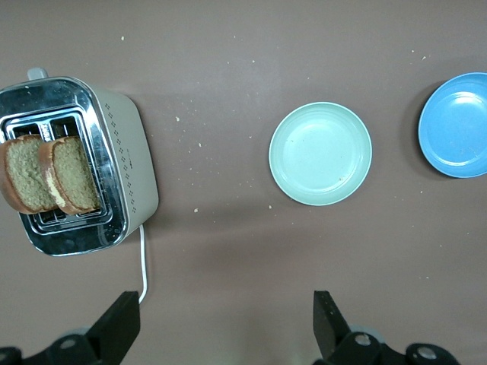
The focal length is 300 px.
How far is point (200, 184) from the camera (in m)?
0.59
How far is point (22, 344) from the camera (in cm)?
64.9
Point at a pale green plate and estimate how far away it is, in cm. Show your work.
Location: (320, 153)
Edge pixels: (268, 153), (371, 153)
Apparent size = 371 - 268 = 103 px
Actual size: about 19.6 cm
Distance = focal length * actual size / apparent size = 300 * 19.6 / 103 = 57.1 cm
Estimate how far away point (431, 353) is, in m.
0.09
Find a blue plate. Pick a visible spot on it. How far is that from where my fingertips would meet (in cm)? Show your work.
Where the fingertips would meet: at (227, 297), depth: about 16.4 cm
Blue plate: at (456, 126), depth: about 56.5 cm
Ahead = object depth - fingertip depth = 56.5 - 16.4 = 40.1 cm
Right of the fingertips: about 41.8 cm
Down from the fingertips: about -17.7 cm
Total distance = sqrt(ahead^2 + right^2 + down^2) = sqrt(40.1^2 + 41.8^2 + (-17.7)^2) = 60.6 cm
